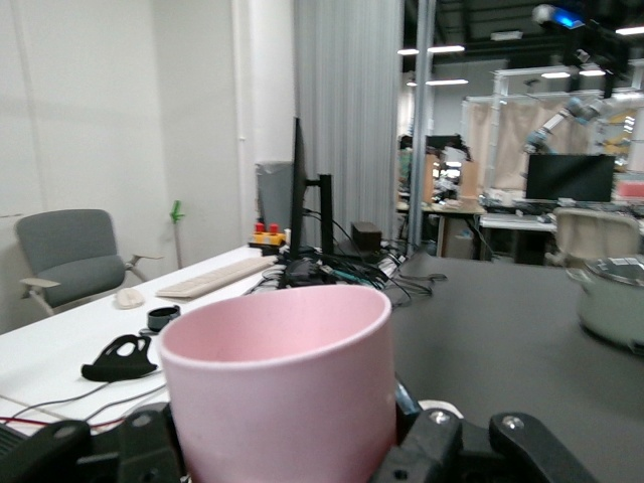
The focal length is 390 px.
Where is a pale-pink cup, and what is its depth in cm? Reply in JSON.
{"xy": [280, 374], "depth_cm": 8.9}
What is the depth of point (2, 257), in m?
1.786
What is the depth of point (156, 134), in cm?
255.8
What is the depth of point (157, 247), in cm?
263.6
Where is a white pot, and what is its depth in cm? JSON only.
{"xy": [611, 301], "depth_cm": 77.1}
